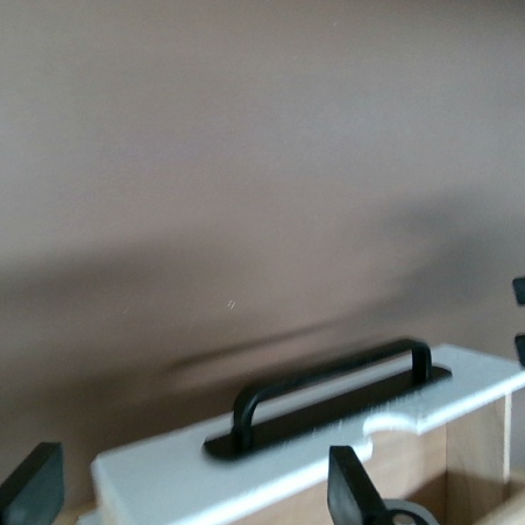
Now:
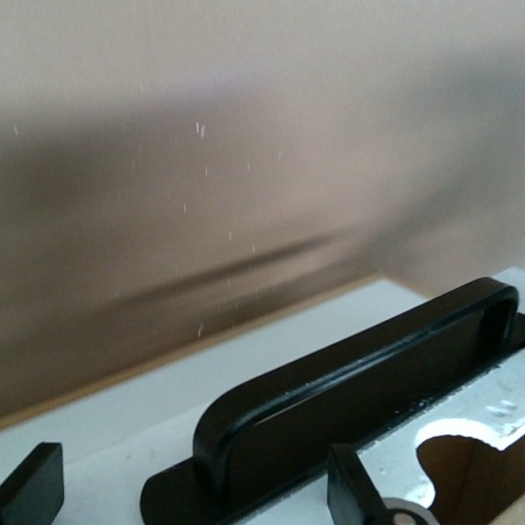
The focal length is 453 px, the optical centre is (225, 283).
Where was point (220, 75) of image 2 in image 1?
[244, 269]
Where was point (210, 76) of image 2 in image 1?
[238, 270]
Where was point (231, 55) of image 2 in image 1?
[250, 258]
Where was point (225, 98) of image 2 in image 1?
[247, 282]
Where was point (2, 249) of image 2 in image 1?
[112, 376]
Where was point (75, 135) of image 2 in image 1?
[160, 308]
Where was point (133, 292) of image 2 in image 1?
[186, 406]
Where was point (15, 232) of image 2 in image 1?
[120, 365]
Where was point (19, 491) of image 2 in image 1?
on the gripper
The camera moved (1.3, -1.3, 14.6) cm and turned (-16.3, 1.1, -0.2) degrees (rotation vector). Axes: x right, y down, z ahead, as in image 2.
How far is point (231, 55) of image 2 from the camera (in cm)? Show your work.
Match in image 1: (250, 258)
Lens distortion: small
Corrected for the turn = (250, 258) rotated by (16.3, -1.1, 0.2) degrees = (243, 123)
Disparity in y = 123 - 55 = 68 px
Pixels from centre = 123 - 283 = -160 px
Depth = (focal length * move down - pixels from centre * move ahead) / disparity = (453 * (-1.3) - (-160) * 14.6) / 68 = (-588.9 - (-2336)) / 68 = 1747.1 / 68 = 25.7 cm
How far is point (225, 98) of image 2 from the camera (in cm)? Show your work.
Match in image 1: (247, 282)
Lens distortion: small
Corrected for the turn = (247, 282) rotated by (16.3, -1.1, 0.2) degrees = (239, 150)
Disparity in y = 150 - 98 = 52 px
Pixels from centre = 150 - 283 = -133 px
Depth = (focal length * move down - pixels from centre * move ahead) / disparity = (453 * (-1.3) - (-133) * 14.6) / 52 = (-588.9 - (-1941.8)) / 52 = 1352.9 / 52 = 26.0 cm
